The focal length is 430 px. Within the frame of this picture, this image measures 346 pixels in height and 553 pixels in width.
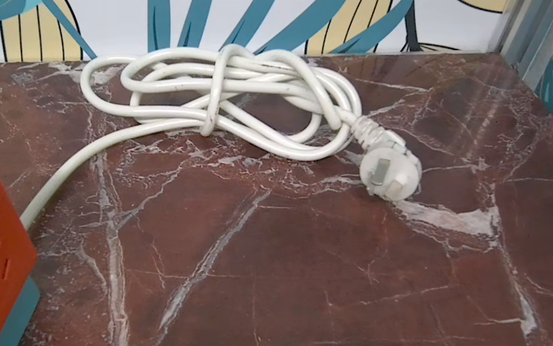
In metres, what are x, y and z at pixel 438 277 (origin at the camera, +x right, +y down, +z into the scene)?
(0.089, 0.055, 0.247)

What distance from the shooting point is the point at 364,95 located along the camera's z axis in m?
0.373

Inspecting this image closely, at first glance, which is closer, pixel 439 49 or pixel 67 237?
pixel 67 237

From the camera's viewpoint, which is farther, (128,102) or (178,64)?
(178,64)

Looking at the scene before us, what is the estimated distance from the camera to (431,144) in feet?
1.094

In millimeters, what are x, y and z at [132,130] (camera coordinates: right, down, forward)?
(-106, -28, 304)

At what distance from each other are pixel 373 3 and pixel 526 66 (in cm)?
16.8

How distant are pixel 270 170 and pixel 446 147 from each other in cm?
13.4

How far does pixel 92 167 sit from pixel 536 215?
29.2 cm

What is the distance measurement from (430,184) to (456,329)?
0.104 m

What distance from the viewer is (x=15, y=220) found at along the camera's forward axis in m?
0.173

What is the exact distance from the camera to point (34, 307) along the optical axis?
0.204m

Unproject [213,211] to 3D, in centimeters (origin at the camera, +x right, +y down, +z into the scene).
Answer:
(-4.1, 2.3, 26.6)

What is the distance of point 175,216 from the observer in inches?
10.27

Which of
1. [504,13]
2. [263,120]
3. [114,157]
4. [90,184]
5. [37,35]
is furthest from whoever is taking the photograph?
[504,13]

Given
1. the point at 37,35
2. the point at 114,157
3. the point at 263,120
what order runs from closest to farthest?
the point at 114,157 < the point at 263,120 < the point at 37,35

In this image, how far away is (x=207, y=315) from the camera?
8.46 inches

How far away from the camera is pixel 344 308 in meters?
0.226

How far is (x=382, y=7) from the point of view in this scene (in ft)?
1.449

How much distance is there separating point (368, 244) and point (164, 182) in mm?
136

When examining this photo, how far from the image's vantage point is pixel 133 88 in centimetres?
32.7

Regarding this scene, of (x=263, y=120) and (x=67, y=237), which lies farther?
(x=263, y=120)

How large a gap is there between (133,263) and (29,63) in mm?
247
